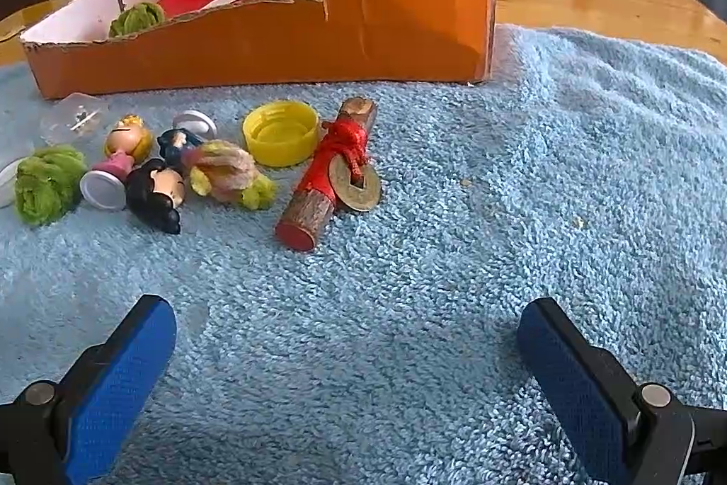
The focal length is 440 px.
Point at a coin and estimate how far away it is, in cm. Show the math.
Pixel: (362, 197)
Opposite edges: (329, 177), (381, 193)
Apparent span = √((381 - 329)² + (193 - 177)²) = 54 px
True span ≈ 1.9 cm
Depth = focal length · true span / apparent span = 440 · 1.9 / 54 = 15.5 cm
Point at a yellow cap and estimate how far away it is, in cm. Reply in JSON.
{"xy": [283, 131], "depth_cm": 16.8}
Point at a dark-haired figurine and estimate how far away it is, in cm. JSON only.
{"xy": [153, 188], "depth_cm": 13.7}
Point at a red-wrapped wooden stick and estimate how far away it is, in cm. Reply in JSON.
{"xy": [314, 201], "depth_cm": 13.2}
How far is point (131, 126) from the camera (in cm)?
16.7
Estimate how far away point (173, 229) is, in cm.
13.9
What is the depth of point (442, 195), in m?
0.14
